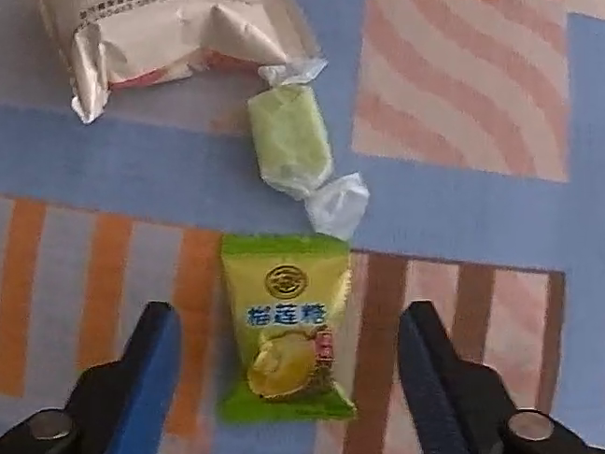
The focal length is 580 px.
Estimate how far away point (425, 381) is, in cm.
9.6
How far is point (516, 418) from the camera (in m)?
0.076
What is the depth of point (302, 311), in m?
0.126
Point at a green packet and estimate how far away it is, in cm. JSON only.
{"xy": [288, 286], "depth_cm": 13.0}
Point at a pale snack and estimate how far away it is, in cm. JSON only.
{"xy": [189, 7], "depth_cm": 12.7}
